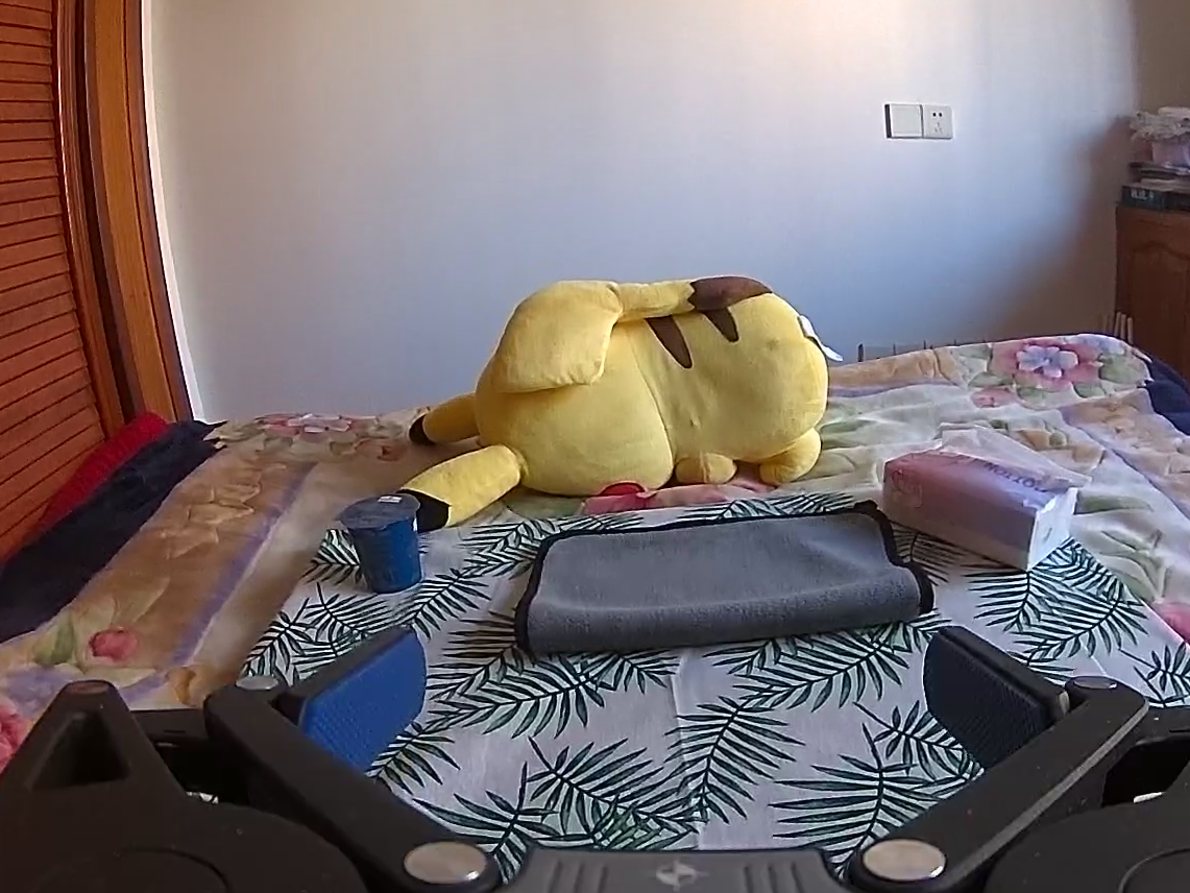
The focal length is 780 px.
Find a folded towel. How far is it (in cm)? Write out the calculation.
Pixel: (721, 599)
Endpoints: (520, 602), (903, 564)
Apparent size = sqrt((903 - 520)^2 + (602 - 564)^2) = 385 px
Actual size ≈ 28.7 cm
Depth = focal length * actual size / apparent size = 780 * 28.7 / 385 = 58.1 cm
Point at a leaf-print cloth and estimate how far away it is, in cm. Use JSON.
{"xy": [674, 734], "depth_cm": 42.8}
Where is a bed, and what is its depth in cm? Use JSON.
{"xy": [1185, 463], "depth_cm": 76.4}
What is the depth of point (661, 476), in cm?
80.8
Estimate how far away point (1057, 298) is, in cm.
183.0
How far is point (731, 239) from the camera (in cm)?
174.5
